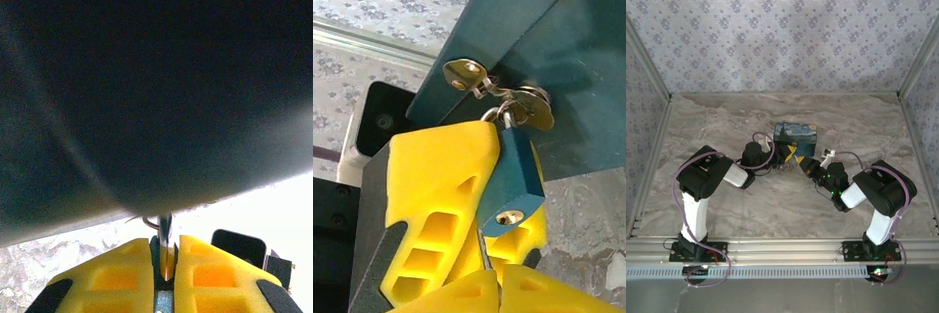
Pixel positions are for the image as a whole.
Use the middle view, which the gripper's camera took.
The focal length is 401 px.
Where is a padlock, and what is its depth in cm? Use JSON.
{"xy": [509, 174], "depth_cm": 11.0}
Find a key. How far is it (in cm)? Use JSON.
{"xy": [485, 251], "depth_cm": 11.9}
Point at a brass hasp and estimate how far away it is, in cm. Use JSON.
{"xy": [498, 92], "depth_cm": 12.1}
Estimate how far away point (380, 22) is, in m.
0.734
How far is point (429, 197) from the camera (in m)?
0.110
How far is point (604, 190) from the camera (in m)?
0.214
